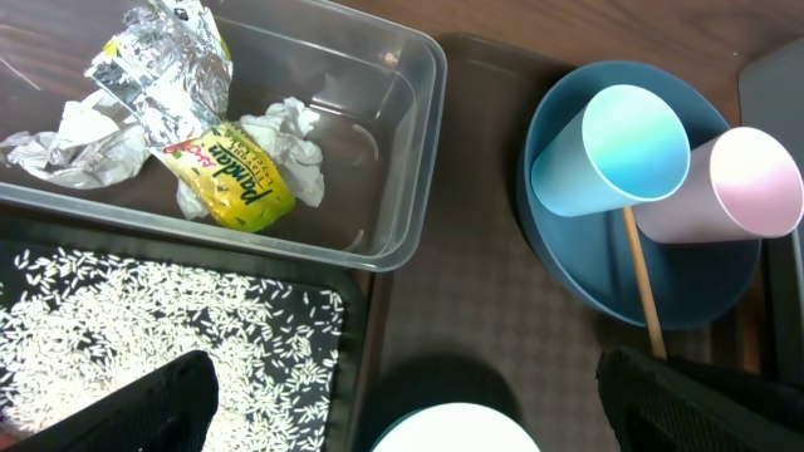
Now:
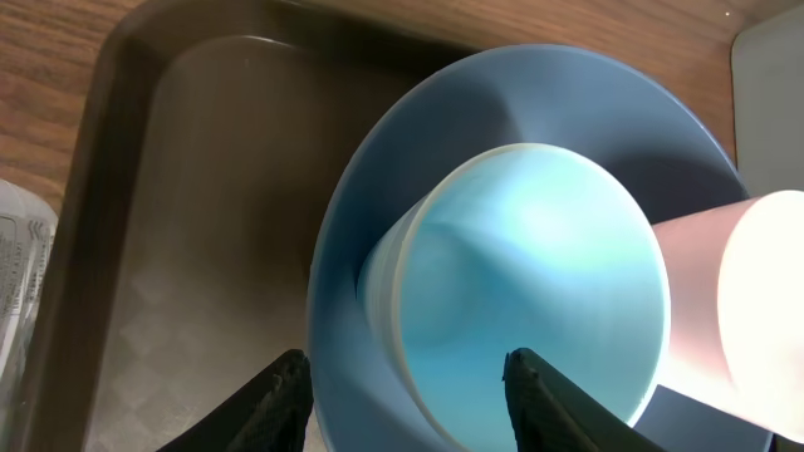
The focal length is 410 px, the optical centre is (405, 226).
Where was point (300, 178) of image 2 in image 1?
[490, 129]
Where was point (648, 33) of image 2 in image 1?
[681, 65]
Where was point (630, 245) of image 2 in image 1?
[667, 141]
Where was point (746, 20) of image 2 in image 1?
[748, 59]
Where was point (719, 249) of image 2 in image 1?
[710, 148]
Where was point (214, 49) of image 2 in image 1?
[450, 64]
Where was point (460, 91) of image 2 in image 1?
[580, 84]
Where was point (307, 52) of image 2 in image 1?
[492, 67]
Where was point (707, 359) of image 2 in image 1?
[706, 198]
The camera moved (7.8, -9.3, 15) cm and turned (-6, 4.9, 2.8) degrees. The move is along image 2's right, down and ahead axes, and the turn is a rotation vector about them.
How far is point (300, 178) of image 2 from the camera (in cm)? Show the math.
Same point in image 1: (490, 129)
Lens distortion: small
Corrected for the turn = (490, 129) rotated by (6, -4.9, -2.8) degrees = (450, 81)
Shift in x = 450 − 300 = 150 px
Pixels from centre = 450 − 405 = 45 px
Depth = (focal length × move right − pixels from centre × move ahead) / shift = (410 × 7.8 − 45 × 15) / 150 = (3198 − 675) / 150 = 2523 / 150 = 16.8 cm
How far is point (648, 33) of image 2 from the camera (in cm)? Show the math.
Same point in image 1: (681, 65)
Lens distortion: small
Corrected for the turn = (681, 65) rotated by (6, -4.9, -2.8) degrees = (635, 10)
Shift in y = 10 − 33 = -23 px
Pixels from centre = 10 − 226 = -216 px
Depth = (focal length × move down − pixels from centre × move ahead) / shift = (410 × (-9.3) − (-216) × 15) / (-23) = (-3813 − (-3240)) / (-23) = -573 / (-23) = 24.9 cm
